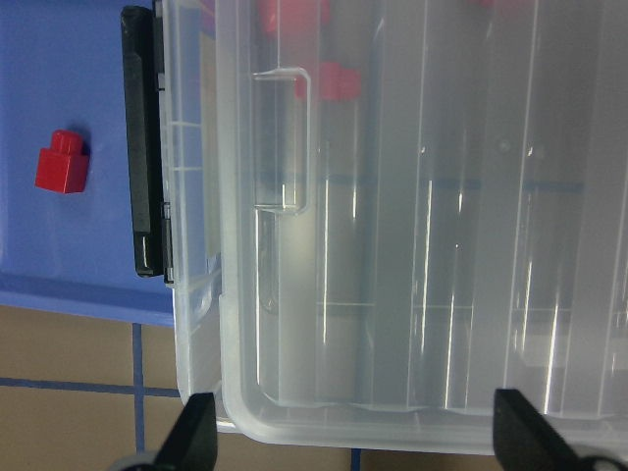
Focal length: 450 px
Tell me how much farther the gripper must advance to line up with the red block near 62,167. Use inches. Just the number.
11.0

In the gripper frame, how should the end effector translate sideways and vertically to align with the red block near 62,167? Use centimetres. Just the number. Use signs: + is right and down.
[-25.5, -9.3]

